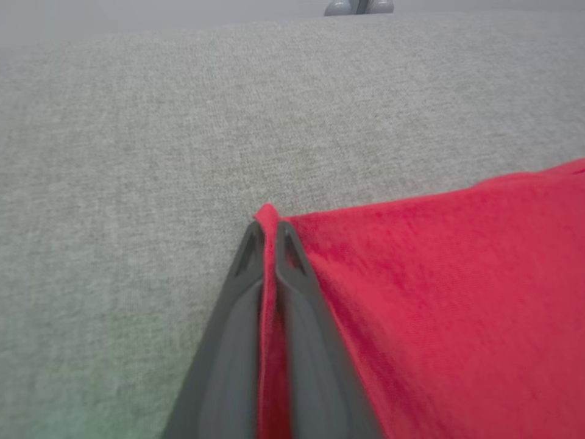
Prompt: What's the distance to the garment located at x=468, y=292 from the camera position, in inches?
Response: 3.8

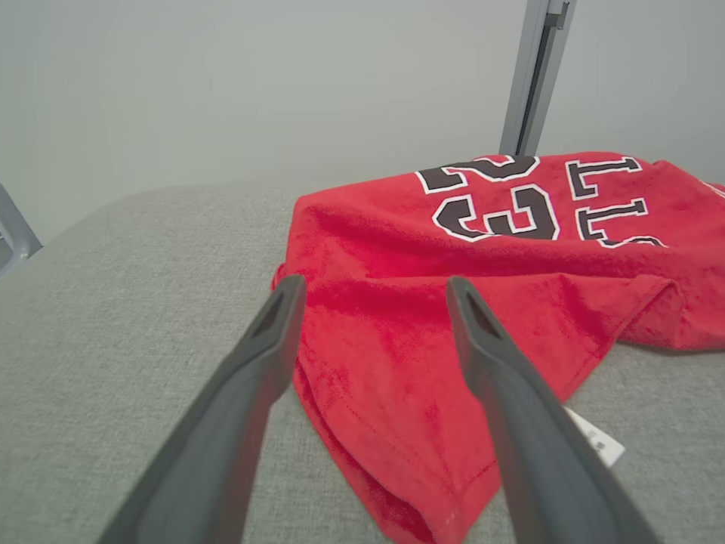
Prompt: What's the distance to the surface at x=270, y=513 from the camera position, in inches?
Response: 5.8

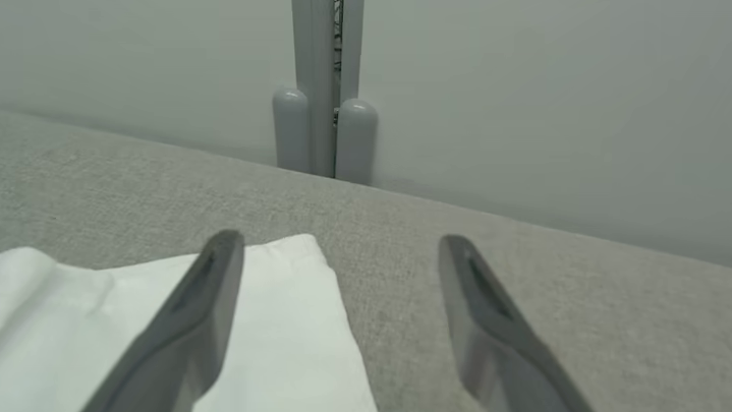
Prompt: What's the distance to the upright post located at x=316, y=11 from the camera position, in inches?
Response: 17.3

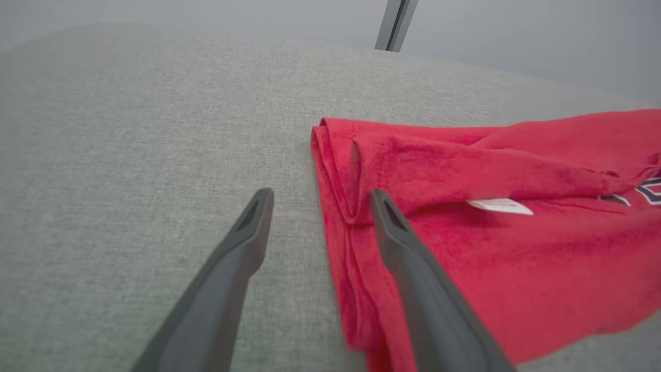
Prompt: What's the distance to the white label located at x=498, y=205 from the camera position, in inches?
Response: 5.1

